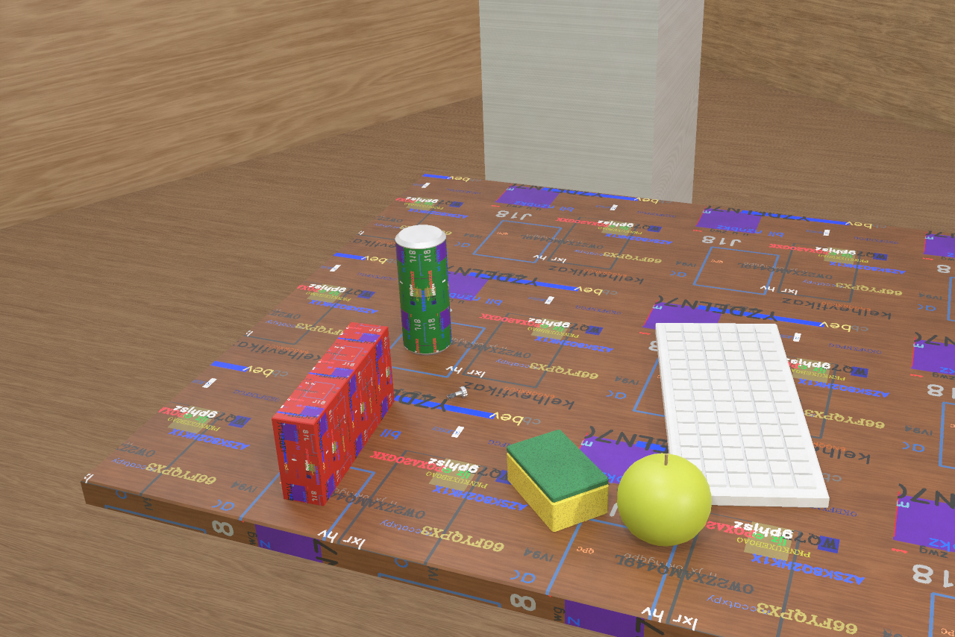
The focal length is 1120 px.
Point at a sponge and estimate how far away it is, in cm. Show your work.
Pixel: (557, 479)
Opposite edges: (524, 440), (591, 518)
Apparent size = sqrt((591 - 524)**2 + (518 - 440)**2) = 103 px
Real size ~ 9.2 cm
Depth = focal length * real size / apparent size = 1120 * 9.2 / 103 = 100.0 cm
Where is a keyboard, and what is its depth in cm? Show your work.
Pixel: (738, 414)
Opposite edges: (665, 423), (801, 408)
Apparent size = sqrt((801 - 665)**2 + (423 - 408)**2) = 137 px
Real size ~ 13.4 cm
Depth = focal length * real size / apparent size = 1120 * 13.4 / 137 = 109.5 cm
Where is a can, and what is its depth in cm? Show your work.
Pixel: (424, 289)
Opposite edges: (420, 225), (427, 355)
Apparent size = sqrt((427 - 420)**2 + (355 - 225)**2) = 130 px
Real size ~ 14.0 cm
Depth = focal length * real size / apparent size = 1120 * 14.0 / 130 = 120.6 cm
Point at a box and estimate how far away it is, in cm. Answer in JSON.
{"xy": [333, 413], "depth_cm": 98.5}
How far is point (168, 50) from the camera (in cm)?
402.2
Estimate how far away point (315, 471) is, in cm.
97.0
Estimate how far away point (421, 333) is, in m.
1.19
